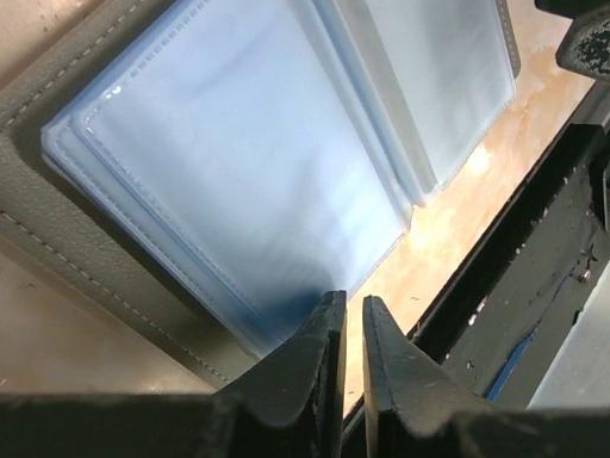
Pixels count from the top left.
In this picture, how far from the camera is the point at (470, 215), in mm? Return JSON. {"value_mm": 212}
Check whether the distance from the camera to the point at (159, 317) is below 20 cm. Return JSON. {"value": true}
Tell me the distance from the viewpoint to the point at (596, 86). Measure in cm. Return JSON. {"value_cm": 27.8}
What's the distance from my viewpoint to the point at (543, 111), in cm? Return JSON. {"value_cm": 23.3}
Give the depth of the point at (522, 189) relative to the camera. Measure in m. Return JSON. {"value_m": 0.267}
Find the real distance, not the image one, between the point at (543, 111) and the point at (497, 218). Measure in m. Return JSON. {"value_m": 0.056}
